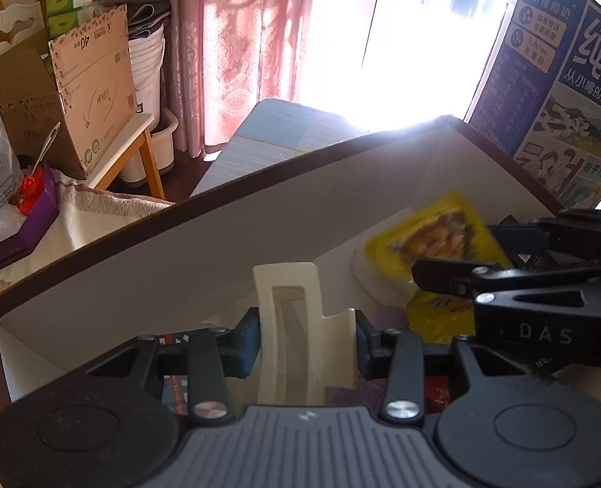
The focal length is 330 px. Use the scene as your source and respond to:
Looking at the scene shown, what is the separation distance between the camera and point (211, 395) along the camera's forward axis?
67mm

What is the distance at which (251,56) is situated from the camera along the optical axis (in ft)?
3.860

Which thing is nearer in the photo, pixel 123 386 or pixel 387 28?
pixel 123 386

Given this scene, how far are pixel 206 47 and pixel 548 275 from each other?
1374 mm

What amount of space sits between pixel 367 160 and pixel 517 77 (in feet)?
0.655

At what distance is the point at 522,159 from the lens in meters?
0.269

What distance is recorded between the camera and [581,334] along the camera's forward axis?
0.068 metres

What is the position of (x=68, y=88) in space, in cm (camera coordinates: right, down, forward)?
(-57.1, -37.4, 58.7)

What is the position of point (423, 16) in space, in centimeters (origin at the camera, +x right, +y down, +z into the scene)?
(57.8, -107.6, 120.3)

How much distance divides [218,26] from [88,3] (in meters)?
0.552

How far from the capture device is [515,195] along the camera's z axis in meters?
0.220

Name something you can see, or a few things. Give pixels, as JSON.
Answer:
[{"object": "blue milk carton", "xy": [577, 89]}]

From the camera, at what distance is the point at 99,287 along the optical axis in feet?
0.449

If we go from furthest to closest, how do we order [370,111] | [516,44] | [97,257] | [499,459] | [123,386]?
[370,111] → [516,44] → [97,257] → [123,386] → [499,459]

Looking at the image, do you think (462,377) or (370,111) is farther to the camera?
(370,111)

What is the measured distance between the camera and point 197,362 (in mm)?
81

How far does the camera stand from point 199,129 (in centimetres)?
137.2

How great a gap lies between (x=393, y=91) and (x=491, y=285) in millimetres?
1511
